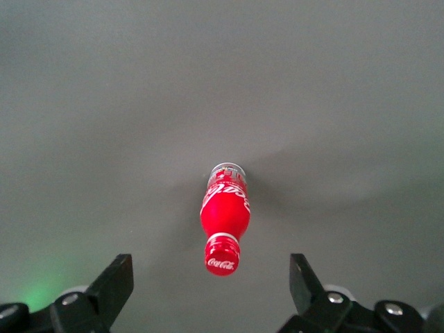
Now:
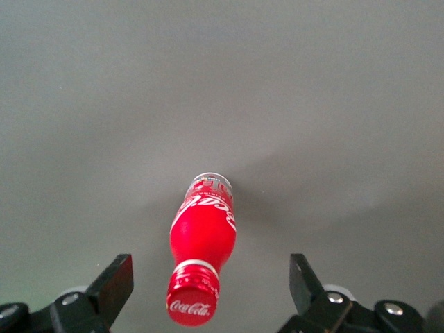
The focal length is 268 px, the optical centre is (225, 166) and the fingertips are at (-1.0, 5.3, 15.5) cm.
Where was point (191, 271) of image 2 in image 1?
[221, 240]
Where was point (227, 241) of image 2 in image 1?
[244, 220]
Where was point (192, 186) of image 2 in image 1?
[215, 174]
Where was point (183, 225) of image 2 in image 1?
[212, 208]
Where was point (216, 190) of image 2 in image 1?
[235, 179]
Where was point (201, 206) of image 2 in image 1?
[225, 193]
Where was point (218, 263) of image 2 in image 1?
[238, 235]
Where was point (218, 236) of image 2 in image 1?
[237, 217]
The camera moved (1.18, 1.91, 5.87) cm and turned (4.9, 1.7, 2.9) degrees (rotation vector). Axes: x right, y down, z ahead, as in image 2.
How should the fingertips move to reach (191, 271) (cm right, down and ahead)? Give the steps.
In image 1: (221, 240)
Lens distortion: small
Without the rotation = (221, 240) rotated by (-4.9, -1.7, -2.9) degrees = (217, 266)
Shift in x = 217 − 191 = 26 px
Pixels from centre = 217 − 225 = -8 px
Depth = (focal length × move right − pixels from centre × move ahead) ÷ shift = (268 × 1.18 − (-8) × 5.87) ÷ 26 = (316.24 − (-46.96)) ÷ 26 = 363.2 ÷ 26 = 14.0 cm
Right of the camera = (x − centre x) × depth ÷ focal length = (191 − 225) × 14.0 ÷ 268 = -1.8 cm
Down from the camera = (y − centre y) × depth ÷ focal length = (271 − 166) × 14.0 ÷ 268 = 5.5 cm
From the fingertips = (right, down, depth) − fingertips = (-1.8, 5.5, 14.0) − (-1.0, 5.3, 15.5) = (-0.8, 0.2, -1.5) cm
Is that point where the fingertips would close? yes
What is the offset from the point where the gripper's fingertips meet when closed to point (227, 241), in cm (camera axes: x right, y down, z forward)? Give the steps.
In image 1: (244, 220)
Lens distortion: small
Without the rotation = (244, 220) rotated by (-4.9, -1.7, -2.9) degrees = (240, 243)
Shift in x = 240 − 227 = 13 px
Pixels from centre = 240 − 225 = 15 px
Depth = (focal length × move right − pixels from centre × move ahead) ÷ shift = (268 × 1.18 − 15 × 5.87) ÷ 13 = (316.24 − 88.05) ÷ 13 = 228.19 ÷ 13 = 17.6 cm
Right of the camera = (x − centre x) × depth ÷ focal length = (227 − 225) × 17.6 ÷ 268 = 0.1 cm
Down from the camera = (y − centre y) × depth ÷ focal length = (241 − 166) × 17.6 ÷ 268 = 4.9 cm
From the fingertips = (right, down, depth) − fingertips = (0.1, 4.9, 17.6) − (-1.0, 5.3, 15.5) = (1.1, -0.4, 2.1) cm
Is that point where the fingertips would close? no
